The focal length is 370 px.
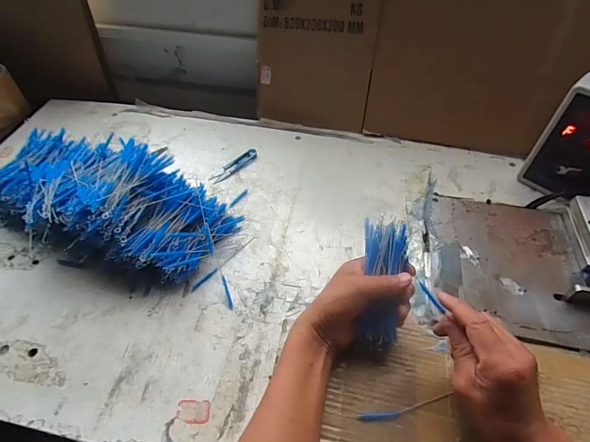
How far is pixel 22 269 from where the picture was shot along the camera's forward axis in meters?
0.519

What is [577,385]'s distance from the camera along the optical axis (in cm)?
44.1

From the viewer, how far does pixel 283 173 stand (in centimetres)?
67.4

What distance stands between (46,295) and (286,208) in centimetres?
36.7

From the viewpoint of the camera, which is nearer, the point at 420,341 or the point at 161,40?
the point at 420,341

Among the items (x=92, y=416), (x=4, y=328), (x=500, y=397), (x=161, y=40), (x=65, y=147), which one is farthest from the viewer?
(x=161, y=40)

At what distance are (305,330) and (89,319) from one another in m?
0.287

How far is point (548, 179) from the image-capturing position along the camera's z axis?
63.4 cm

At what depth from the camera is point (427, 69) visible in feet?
2.324

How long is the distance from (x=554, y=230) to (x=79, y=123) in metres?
0.892

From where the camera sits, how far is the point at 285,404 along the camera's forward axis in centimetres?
36.4

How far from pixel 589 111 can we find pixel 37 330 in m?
0.801

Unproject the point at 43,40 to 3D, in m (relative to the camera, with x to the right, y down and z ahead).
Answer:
(-0.799, -0.572, 1.146)

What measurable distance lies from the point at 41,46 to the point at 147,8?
2.107ft

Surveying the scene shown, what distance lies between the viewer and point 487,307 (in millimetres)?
496

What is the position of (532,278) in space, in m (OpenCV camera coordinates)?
(0.325, 0.079, 0.528)

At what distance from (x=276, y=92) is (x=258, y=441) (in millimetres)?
633

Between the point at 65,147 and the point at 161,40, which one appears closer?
the point at 65,147

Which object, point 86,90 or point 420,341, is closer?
point 420,341

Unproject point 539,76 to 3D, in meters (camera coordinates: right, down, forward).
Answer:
(0.425, -0.252, 0.670)

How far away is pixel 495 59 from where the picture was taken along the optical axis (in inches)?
26.76

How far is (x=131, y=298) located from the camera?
0.496 m

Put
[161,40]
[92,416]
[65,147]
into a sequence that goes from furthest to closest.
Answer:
[161,40], [65,147], [92,416]
